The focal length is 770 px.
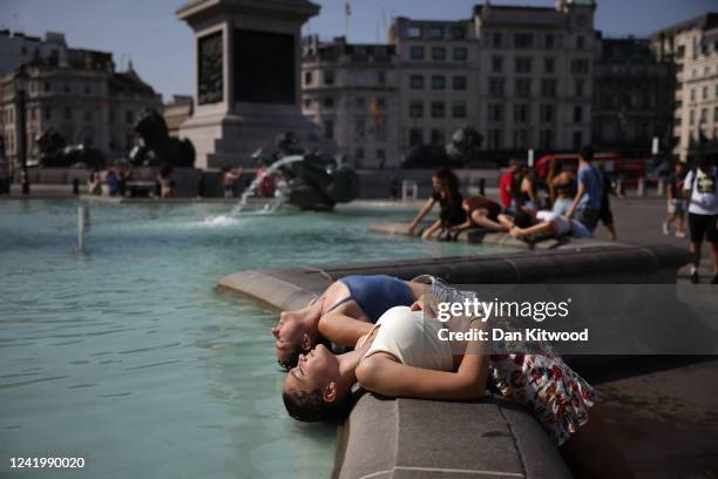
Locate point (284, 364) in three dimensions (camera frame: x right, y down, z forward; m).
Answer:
(-0.40, 0.67, 4.14)

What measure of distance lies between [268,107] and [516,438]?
28.4m

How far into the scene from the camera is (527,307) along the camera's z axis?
5438 mm

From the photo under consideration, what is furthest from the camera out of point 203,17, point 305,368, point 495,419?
point 203,17

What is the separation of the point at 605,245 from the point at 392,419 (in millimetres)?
5475

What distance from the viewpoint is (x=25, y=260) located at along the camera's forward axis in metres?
10.0

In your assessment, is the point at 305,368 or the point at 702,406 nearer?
the point at 305,368

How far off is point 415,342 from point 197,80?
29979 millimetres

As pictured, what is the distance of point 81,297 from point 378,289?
13.6ft

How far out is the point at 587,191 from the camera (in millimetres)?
11094

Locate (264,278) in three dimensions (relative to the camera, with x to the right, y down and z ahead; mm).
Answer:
(-827, 344, 6723)

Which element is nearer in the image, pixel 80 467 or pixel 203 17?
pixel 80 467

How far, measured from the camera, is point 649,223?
1927 centimetres

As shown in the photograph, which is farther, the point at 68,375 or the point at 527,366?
the point at 68,375

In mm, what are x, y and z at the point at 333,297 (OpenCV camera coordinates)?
(-134, 309, 4082)

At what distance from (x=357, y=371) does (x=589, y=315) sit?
11.3 feet

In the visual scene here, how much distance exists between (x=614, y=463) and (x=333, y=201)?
16.8m

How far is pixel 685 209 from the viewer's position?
620 inches

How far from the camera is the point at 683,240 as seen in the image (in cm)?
1430

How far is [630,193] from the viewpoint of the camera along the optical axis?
4338cm

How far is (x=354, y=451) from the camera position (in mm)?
2889

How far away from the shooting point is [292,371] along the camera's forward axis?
3.66m

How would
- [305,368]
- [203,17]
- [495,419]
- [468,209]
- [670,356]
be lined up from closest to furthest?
[495,419], [305,368], [670,356], [468,209], [203,17]
